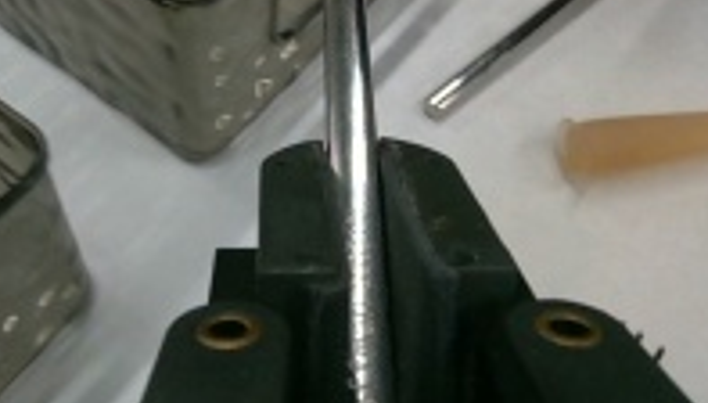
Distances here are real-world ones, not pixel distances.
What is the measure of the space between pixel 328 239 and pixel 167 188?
173 mm

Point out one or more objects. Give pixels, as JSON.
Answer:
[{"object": "metal straw", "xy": [350, 80]}]

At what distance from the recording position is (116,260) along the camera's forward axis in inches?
9.16

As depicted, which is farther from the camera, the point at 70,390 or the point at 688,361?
the point at 688,361

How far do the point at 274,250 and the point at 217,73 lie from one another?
0.475ft

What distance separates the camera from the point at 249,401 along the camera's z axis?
0.063 m

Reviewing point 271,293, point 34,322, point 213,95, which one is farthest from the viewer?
point 213,95

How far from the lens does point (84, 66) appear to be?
24.5 cm

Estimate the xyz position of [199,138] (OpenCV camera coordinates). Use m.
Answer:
(-0.049, -0.020, 0.239)

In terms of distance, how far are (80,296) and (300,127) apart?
9.1 centimetres

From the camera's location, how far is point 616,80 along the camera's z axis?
0.287 meters

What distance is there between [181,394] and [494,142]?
0.711 ft

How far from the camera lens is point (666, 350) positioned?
0.782ft

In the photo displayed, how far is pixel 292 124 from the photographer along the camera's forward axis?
264 millimetres

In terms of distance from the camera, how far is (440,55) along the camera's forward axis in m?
0.285

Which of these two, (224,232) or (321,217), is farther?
(224,232)

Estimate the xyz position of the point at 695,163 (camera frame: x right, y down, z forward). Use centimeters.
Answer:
(11.4, -1.3, 27.3)

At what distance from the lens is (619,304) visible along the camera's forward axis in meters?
0.244
